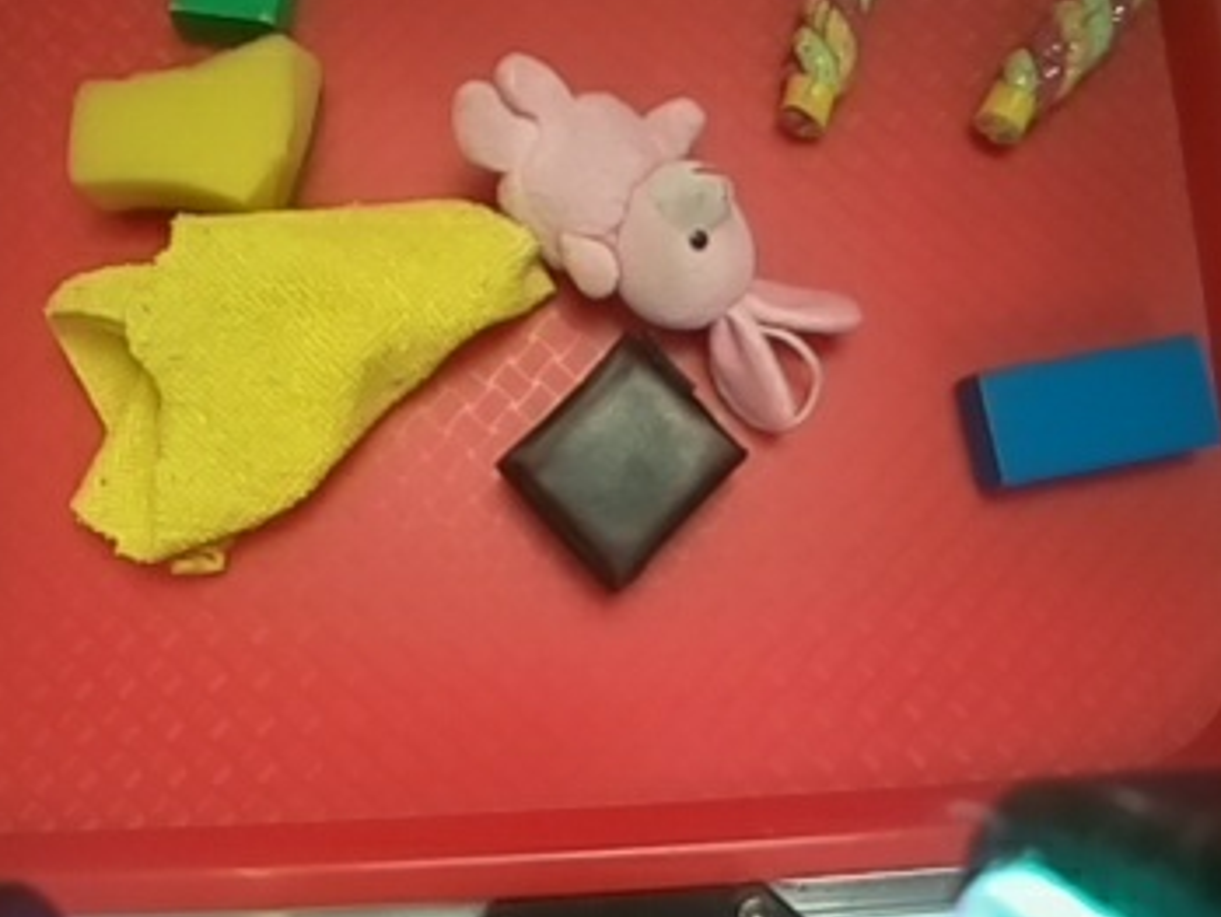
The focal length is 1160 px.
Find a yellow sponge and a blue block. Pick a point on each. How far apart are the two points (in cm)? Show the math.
Yellow sponge: at (201, 134), depth ≈ 26.7 cm
Blue block: at (1089, 414), depth ≈ 28.2 cm
Gap across the image ≈ 22.5 cm
Depth gap = 28.2 - 26.7 = 1.5 cm
Distance = √(gap across the image² + depth gap²) = √(22.5² + 1.5²) = 22.5 cm
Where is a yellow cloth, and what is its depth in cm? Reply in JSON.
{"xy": [257, 376], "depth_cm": 26.3}
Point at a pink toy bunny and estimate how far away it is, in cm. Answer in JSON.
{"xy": [634, 222], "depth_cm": 26.1}
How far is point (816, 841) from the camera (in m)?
0.266
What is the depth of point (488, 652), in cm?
28.3
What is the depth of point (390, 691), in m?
0.282
